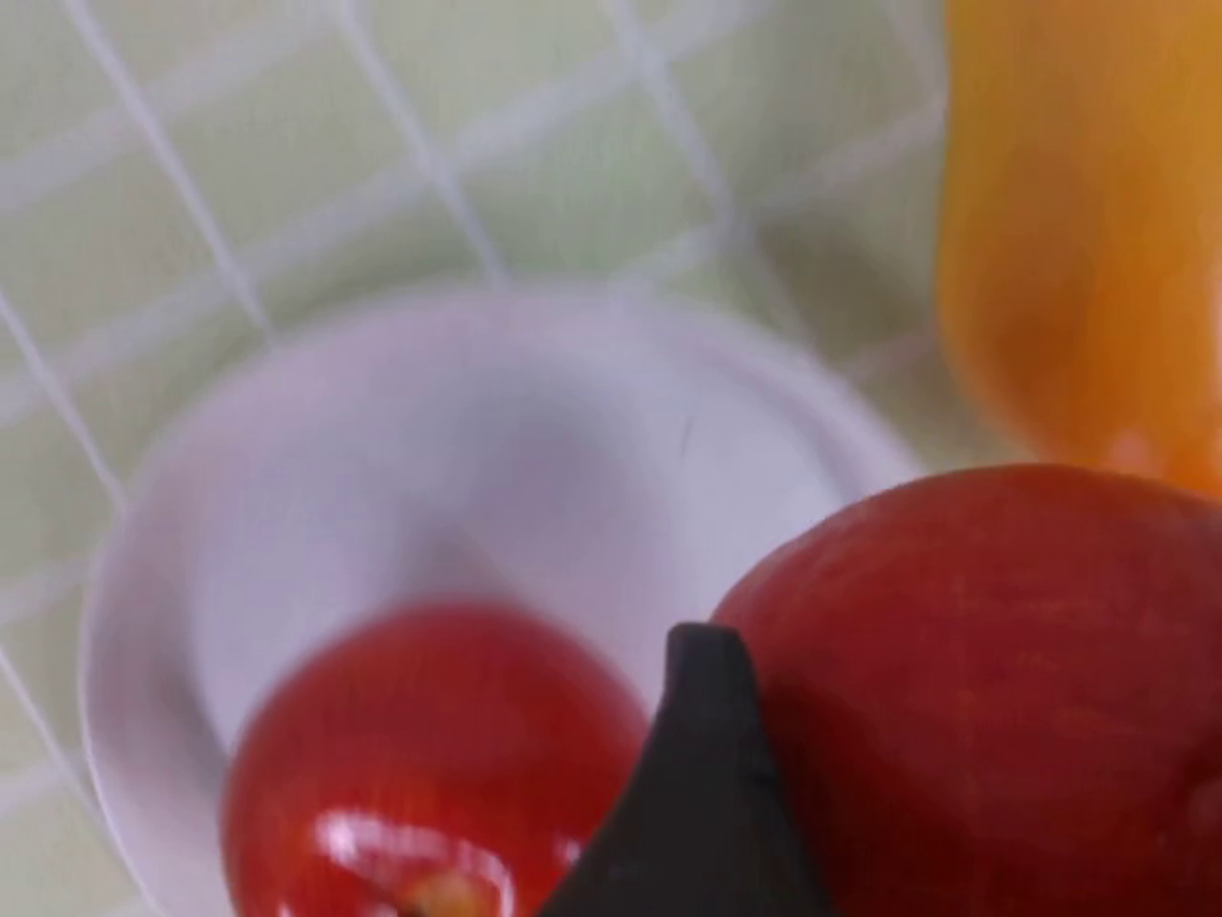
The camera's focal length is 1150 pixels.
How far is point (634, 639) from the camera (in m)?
0.248
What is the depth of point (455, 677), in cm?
20.4
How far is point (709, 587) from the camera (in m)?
0.245
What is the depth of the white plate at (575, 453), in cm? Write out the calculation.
Physical span: about 16.7 cm
Edges: (85, 713), (806, 357)
Span in the image = sqrt((806 - 85)^2 + (713 - 357)^2) = 804 px
Distance from the camera = focal length * physical span / span in the image = 1150 * 16.7 / 804 = 23.9 cm
